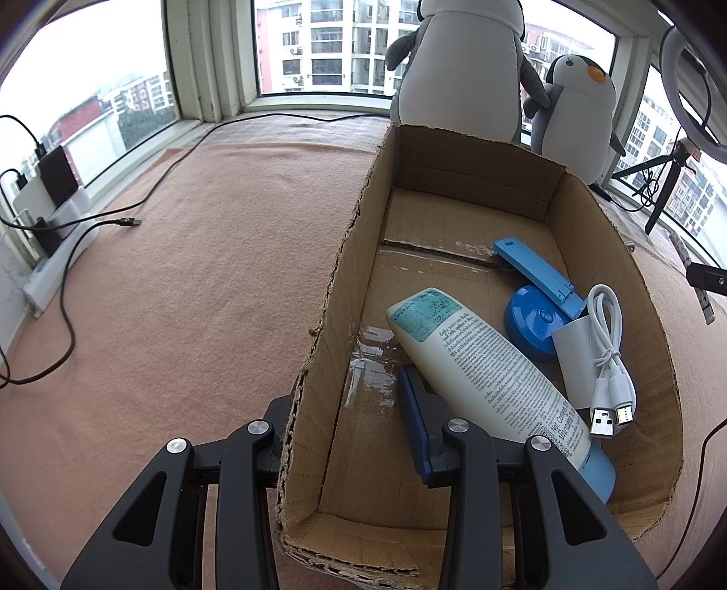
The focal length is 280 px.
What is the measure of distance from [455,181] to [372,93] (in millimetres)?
325

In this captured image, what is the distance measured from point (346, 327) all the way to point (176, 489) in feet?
0.281

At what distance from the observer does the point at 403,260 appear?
0.178 meters

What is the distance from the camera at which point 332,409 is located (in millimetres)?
105

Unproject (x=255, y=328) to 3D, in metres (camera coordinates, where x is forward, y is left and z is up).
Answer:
(0.150, 0.058, -0.015)

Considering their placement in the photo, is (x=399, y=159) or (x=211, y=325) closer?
(x=211, y=325)

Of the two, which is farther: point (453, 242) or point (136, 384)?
point (453, 242)

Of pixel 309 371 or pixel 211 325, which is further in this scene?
pixel 211 325

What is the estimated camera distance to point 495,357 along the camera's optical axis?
0.343 ft

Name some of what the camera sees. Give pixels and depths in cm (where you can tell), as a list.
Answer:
- lotion tube (481, 363): 10.3 cm
- white USB cable (608, 345)
- blue round case (527, 317): 13.8 cm
- cardboard box (604, 254)
- power strip (58, 254)

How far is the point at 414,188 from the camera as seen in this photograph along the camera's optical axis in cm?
22.8

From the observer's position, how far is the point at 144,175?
0.914ft

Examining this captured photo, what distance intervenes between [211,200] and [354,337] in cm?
20.1

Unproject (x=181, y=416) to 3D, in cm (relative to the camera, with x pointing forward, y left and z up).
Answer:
(11.6, 9.3, -6.1)

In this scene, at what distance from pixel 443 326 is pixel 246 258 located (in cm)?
13.8

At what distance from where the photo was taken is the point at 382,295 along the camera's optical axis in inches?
6.34

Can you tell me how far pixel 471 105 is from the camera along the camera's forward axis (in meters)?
0.252

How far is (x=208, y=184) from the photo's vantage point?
0.246 meters
